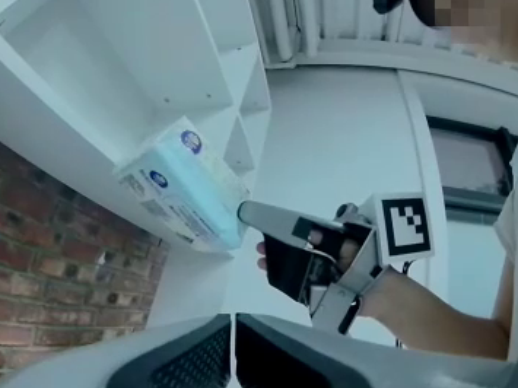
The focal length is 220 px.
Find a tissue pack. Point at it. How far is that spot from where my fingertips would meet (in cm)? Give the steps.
Where the fingertips would meet: at (251, 309), depth ≈ 11.0 cm
Tissue pack: at (180, 180), depth ≈ 17.4 cm
Forward = object depth − fingertip depth = 17.4 − 11.0 = 6.4 cm
Right of the fingertips ≈ -5.3 cm
Down from the fingertips ≈ -7.6 cm
Straight-line distance = √(forward² + right² + down²) = √(6.4² + (-5.3)² + (-7.6)²) = 11.3 cm
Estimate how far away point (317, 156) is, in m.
1.14
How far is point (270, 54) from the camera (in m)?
1.26
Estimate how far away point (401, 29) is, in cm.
109.6
